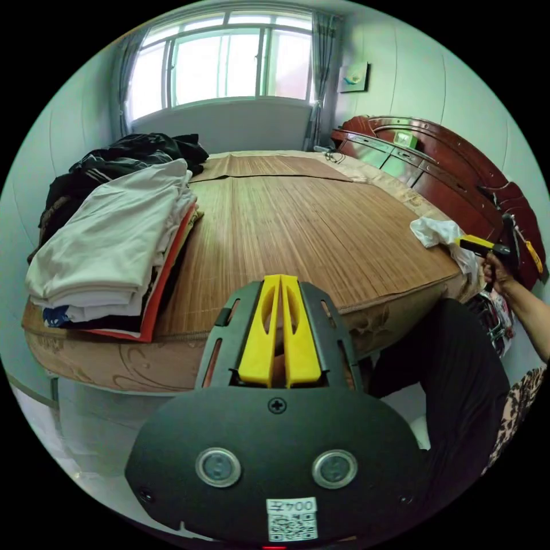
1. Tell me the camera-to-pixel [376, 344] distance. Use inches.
15.1 inches.
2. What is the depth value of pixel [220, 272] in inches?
13.5 inches.
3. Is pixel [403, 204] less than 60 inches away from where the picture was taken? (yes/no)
Yes.
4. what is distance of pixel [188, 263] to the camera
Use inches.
14.0 inches.
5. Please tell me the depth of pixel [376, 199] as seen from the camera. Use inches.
29.6 inches.
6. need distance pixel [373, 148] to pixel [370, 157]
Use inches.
4.6 inches.
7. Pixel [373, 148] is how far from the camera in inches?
43.7 inches.
